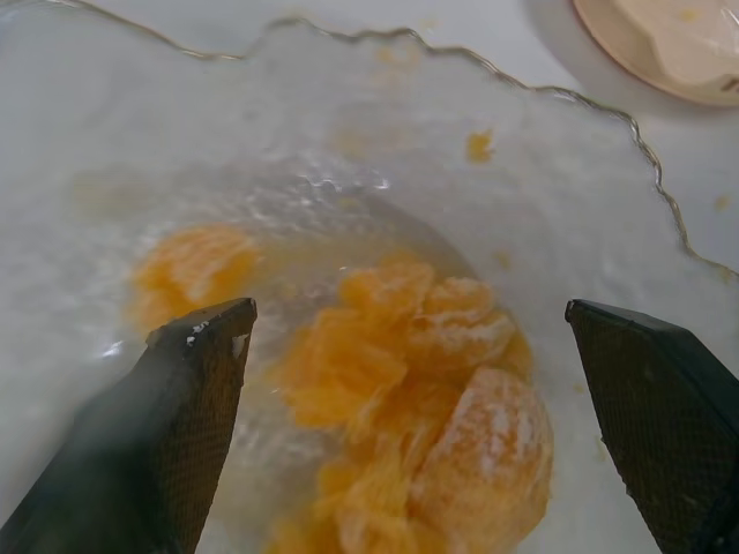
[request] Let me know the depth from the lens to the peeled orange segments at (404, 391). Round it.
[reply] 13 cm.
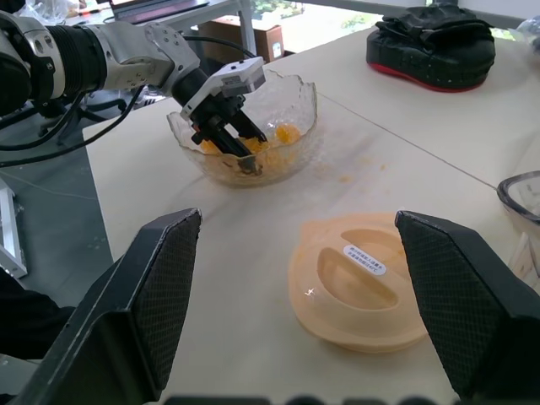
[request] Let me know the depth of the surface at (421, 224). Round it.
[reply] 9 cm.
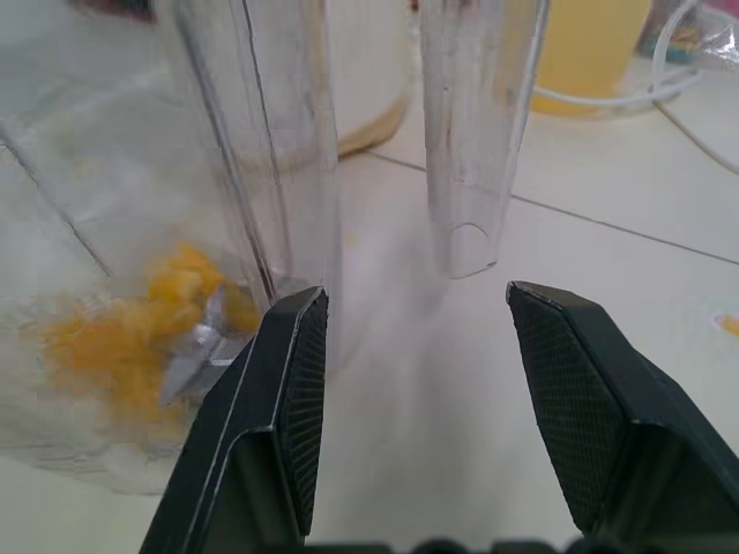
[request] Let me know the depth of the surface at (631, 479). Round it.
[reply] 6 cm.
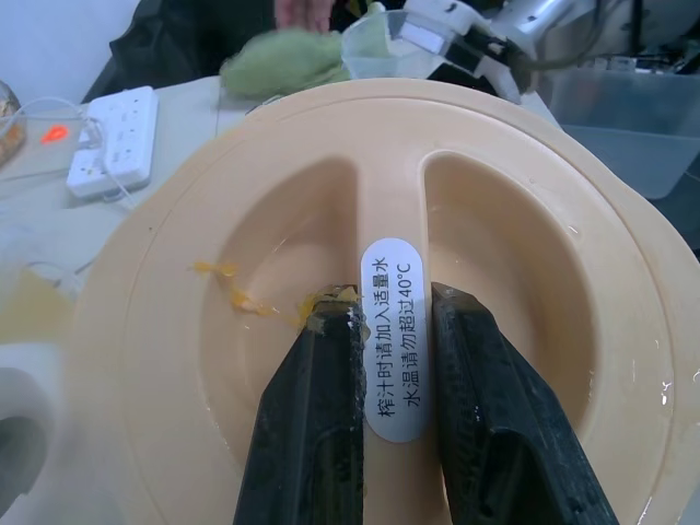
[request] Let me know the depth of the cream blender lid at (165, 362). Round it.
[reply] 9 cm.
